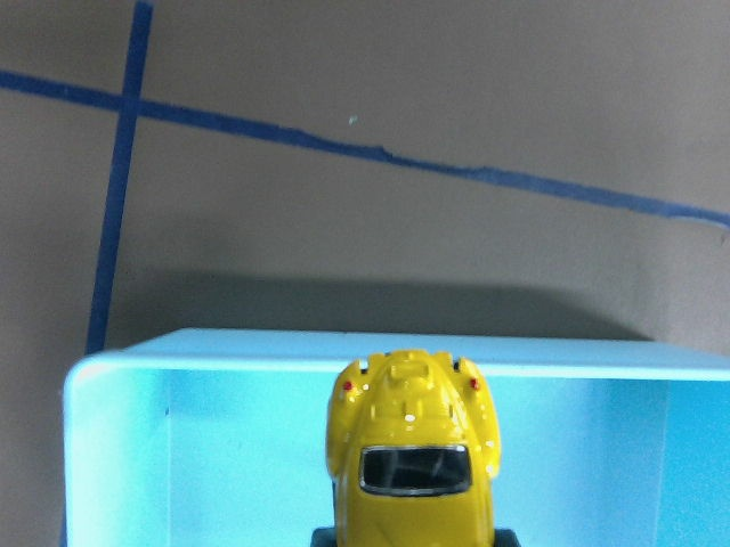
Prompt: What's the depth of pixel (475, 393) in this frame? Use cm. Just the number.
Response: 13.1

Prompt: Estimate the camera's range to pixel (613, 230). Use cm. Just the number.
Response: 31.7

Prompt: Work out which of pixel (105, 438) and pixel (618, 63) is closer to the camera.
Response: pixel (105, 438)

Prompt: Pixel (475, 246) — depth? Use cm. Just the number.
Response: 31.1

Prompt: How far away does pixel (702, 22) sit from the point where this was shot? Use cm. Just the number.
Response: 31.2

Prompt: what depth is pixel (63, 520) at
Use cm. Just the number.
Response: 30.7

